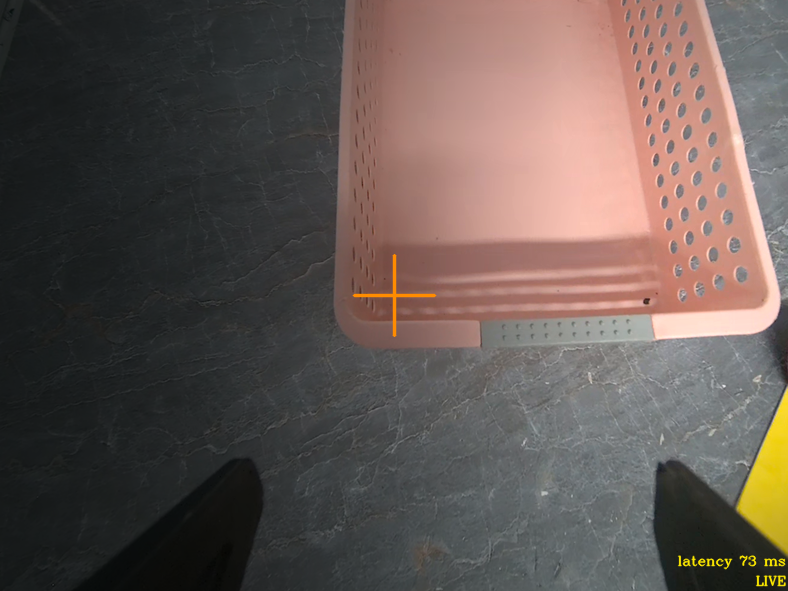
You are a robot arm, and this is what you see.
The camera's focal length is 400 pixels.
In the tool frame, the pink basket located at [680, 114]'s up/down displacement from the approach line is 4.8 cm up.
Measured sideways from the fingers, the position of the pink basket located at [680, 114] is 14.9 cm right.
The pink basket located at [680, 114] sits 25.9 cm from the camera.
